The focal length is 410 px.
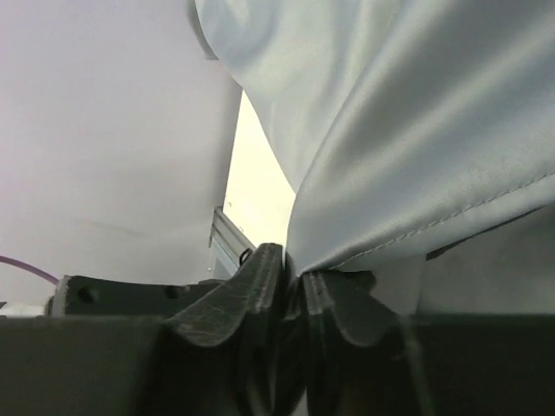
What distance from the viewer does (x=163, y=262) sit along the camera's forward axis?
2.695 feet

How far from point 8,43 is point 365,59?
61.4cm

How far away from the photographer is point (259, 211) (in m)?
0.671

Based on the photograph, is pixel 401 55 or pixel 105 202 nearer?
pixel 401 55

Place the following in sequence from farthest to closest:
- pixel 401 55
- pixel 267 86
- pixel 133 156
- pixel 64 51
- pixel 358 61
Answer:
pixel 133 156
pixel 64 51
pixel 267 86
pixel 358 61
pixel 401 55

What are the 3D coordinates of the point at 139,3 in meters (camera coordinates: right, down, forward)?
(-0.217, -0.321, 0.633)

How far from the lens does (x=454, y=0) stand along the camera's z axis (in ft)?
0.437

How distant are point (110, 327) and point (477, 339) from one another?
0.100 ft

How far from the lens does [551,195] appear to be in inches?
4.20

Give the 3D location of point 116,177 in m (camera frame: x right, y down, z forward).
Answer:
(-0.280, -0.053, 0.720)

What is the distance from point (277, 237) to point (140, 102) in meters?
0.329

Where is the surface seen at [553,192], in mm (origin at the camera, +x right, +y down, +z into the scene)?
(74, -4, 106)

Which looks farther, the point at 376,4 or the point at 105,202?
the point at 105,202

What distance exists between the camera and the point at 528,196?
10.6 cm

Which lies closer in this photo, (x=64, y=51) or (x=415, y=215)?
(x=415, y=215)

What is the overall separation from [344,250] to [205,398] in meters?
0.062

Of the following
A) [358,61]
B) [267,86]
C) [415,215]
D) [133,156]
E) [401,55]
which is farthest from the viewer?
[133,156]

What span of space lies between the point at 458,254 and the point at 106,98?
63.5 cm

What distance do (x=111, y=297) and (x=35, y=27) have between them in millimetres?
594

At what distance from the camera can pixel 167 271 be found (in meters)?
0.830

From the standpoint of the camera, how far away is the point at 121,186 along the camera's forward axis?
72.8 centimetres

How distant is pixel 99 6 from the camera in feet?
2.006

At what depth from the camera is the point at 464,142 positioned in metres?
0.115
